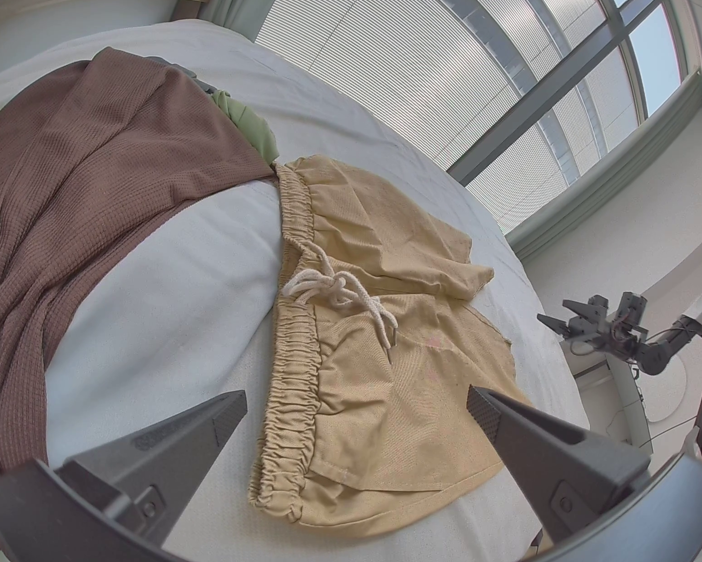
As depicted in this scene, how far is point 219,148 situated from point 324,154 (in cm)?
23.8

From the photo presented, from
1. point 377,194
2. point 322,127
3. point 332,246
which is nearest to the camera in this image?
point 332,246

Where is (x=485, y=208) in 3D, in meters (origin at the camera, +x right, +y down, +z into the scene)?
(0.905, -0.489, 1.417)

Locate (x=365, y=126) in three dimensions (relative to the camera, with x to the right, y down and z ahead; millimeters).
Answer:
(46, -505, 682)

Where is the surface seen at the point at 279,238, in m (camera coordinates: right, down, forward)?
(-0.060, -0.036, 0.193)

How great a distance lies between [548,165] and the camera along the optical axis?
121.2cm

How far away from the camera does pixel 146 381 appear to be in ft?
0.30

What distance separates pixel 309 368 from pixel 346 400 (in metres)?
0.03

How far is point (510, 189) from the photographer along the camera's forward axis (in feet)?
4.55

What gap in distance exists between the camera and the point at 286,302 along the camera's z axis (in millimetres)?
180

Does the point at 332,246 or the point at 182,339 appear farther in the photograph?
the point at 332,246

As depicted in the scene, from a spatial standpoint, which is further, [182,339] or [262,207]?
[262,207]

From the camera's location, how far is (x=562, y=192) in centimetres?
131.3

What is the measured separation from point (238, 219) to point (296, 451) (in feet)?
0.53

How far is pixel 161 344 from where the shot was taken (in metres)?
0.10

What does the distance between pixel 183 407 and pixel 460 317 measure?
1.175 feet

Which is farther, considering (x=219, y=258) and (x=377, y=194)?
(x=377, y=194)

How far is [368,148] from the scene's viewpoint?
54.4 centimetres

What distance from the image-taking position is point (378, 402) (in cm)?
15.5

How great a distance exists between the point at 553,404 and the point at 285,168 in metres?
0.77

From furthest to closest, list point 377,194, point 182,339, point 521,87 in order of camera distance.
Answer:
point 521,87, point 377,194, point 182,339

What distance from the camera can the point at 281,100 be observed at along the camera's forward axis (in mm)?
411

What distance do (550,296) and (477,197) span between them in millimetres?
1058
